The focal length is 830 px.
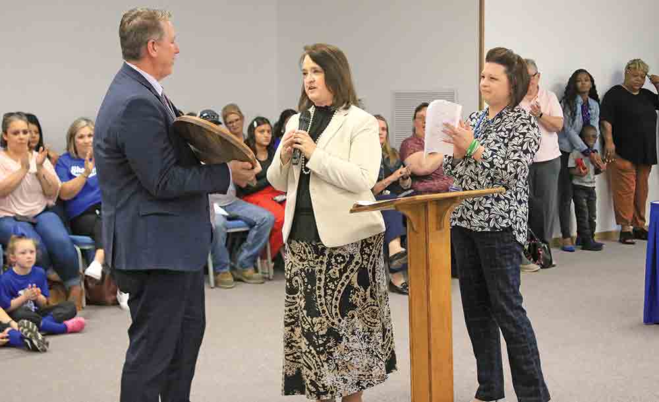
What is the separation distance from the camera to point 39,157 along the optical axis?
5797 mm

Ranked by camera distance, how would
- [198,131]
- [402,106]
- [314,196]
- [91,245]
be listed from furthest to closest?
[402,106], [91,245], [314,196], [198,131]

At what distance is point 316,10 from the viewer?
802 centimetres

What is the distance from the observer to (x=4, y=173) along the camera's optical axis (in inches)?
223

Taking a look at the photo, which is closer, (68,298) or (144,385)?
(144,385)

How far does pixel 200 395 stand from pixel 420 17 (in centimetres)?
450

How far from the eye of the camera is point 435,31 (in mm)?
7266

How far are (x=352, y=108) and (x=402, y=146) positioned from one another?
12.2 ft

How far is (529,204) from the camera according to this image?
23.3 ft

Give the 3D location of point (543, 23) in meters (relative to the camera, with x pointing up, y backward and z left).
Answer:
(1.66, -7.83, -2.01)

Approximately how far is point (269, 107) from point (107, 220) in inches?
222

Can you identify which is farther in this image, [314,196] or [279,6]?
[279,6]

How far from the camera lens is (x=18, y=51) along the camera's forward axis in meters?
6.51

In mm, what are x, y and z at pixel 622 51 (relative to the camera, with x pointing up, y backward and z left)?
(1593, -8922, -3134)

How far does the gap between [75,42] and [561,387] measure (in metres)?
4.80

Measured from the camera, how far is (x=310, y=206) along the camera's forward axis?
326cm

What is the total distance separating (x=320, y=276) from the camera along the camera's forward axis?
3.23 metres

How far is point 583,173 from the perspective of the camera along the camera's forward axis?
808 cm

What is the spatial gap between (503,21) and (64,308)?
4.46 metres

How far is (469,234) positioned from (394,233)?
308cm

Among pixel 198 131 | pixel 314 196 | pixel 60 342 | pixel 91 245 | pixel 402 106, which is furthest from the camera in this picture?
pixel 402 106

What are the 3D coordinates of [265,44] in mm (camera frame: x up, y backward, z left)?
(1539, -8219, 633)

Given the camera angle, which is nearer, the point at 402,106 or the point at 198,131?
the point at 198,131
